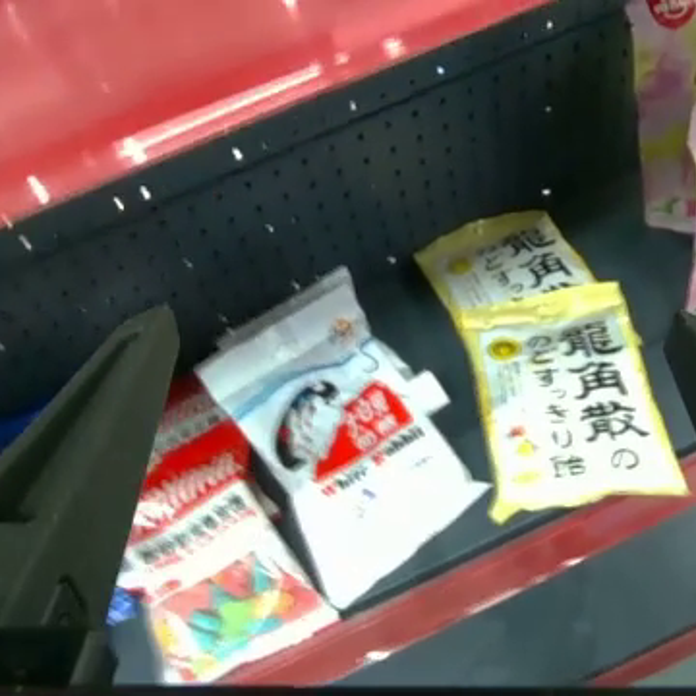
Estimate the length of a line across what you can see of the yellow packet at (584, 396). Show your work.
Real size ≈ 12.3 cm
Endpoints: (481, 413), (647, 387)
Apparent size = √((647 - 481)² + (413 - 387)²) = 168 px
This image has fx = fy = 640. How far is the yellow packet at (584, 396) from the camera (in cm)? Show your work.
Depth = focal length · real size / apparent size = 640 · 12.3 / 168 = 46.9 cm
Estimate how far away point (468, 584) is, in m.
0.452
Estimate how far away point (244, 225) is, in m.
0.529
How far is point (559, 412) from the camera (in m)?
0.468
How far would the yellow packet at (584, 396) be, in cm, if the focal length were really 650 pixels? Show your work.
Depth = focal length · real size / apparent size = 650 · 12.3 / 168 = 47.6 cm
